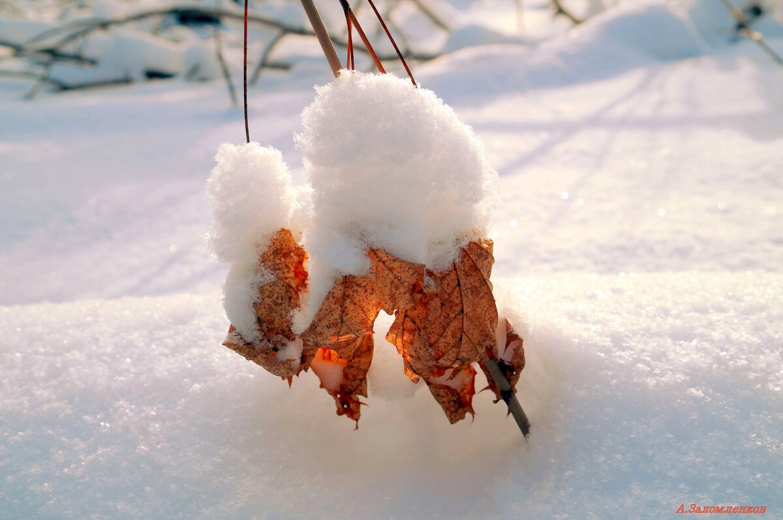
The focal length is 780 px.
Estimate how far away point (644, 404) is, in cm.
33.1
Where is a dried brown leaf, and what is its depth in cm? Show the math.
Location: (275, 307)
Edges: (265, 368), (289, 231)
Apparent span = √((289 - 265)² + (368 - 231)²) = 139 px
Actual span ≈ 5.5 cm
Distance from the camera = focal length × actual span / apparent span = 780 × 5.5 / 139 = 30.9 cm
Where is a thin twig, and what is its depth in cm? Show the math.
Location: (508, 396)
Edges: (488, 358), (528, 434)
Apparent span = √((528 - 488)² + (434 - 358)²) = 86 px
Actual span ≈ 3.6 cm
Distance from the camera = focal length × actual span / apparent span = 780 × 3.6 / 86 = 32.7 cm
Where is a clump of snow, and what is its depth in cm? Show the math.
Location: (389, 177)
Edges: (377, 76), (400, 257)
Apparent span = √((400 - 377)² + (257 - 76)²) = 182 px
Actual span ≈ 7.0 cm
Distance from the camera = focal length × actual span / apparent span = 780 × 7.0 / 182 = 30.0 cm
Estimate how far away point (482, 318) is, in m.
0.309
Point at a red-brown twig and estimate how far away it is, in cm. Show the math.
Location: (367, 42)
Edges: (348, 8), (383, 73)
Apparent span = √((383 - 348)² + (73 - 8)²) = 74 px
Actual span ≈ 2.9 cm
Distance from the camera = focal length × actual span / apparent span = 780 × 2.9 / 74 = 30.6 cm
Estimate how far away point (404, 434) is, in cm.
34.9
